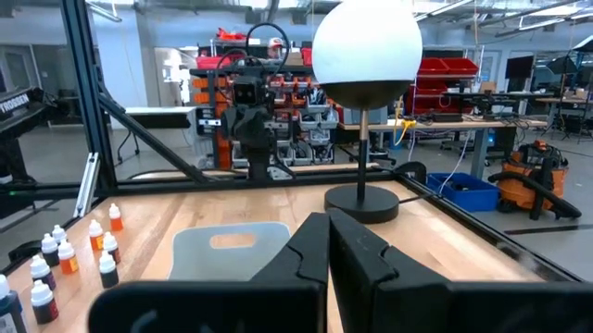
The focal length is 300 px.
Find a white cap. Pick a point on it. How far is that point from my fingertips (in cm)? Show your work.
Where the fingertips would meet: at (327, 218), depth ≈ 10.9 cm
White cap: at (42, 295), depth ≈ 32.3 cm
Ahead = object depth − fingertip depth = 32.3 − 10.9 = 21.4 cm
Right of the fingertips ≈ -28.9 cm
Down from the fingertips ≈ 12.1 cm
Straight-line distance = √(ahead² + right² + down²) = √(21.4² + (-28.9)² + 12.1²) = 37.9 cm
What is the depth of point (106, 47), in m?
4.54
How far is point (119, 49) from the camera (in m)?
4.56
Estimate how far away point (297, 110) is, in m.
2.29
